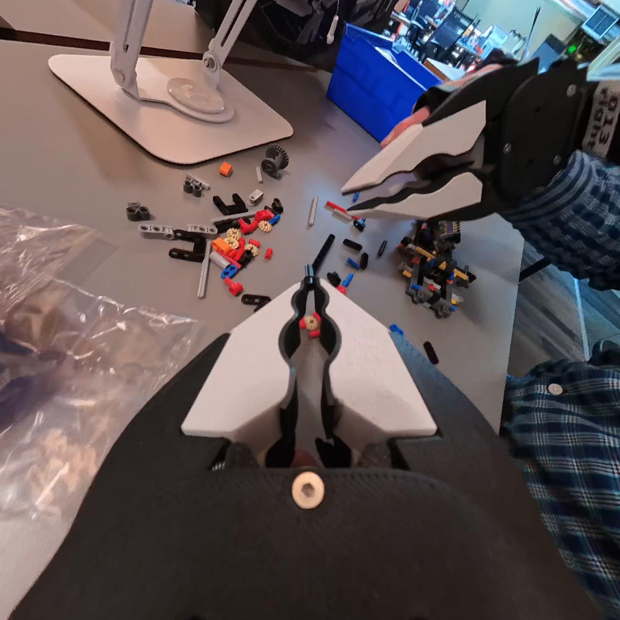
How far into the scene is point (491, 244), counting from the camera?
~47.7 centimetres

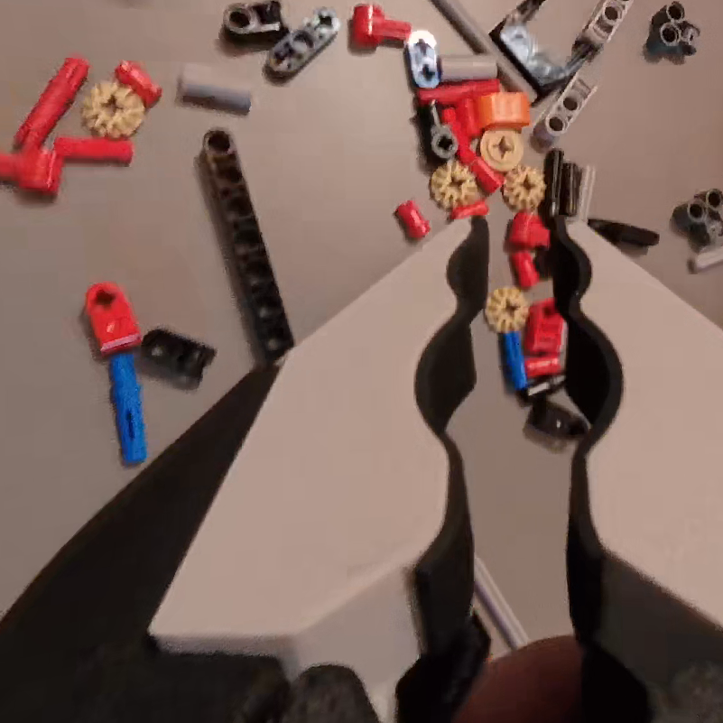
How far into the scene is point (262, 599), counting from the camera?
~7.2 centimetres

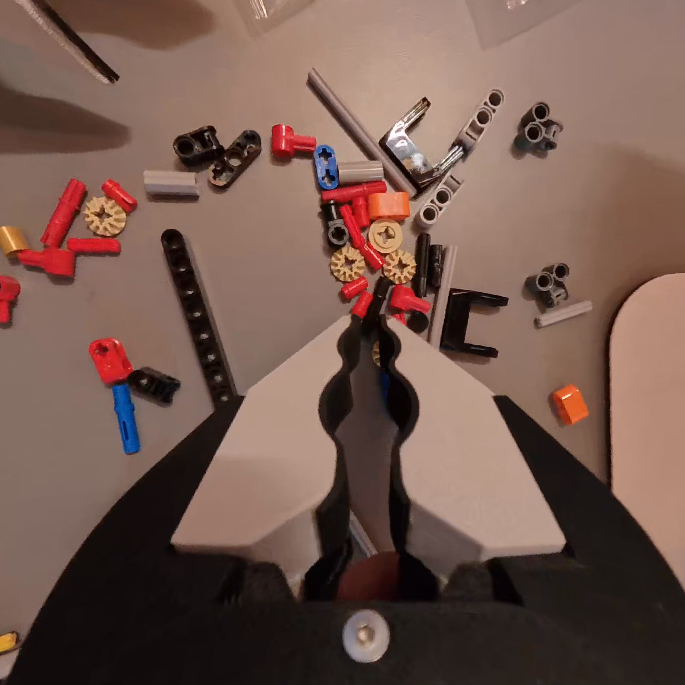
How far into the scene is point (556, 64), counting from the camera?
~15.6 centimetres

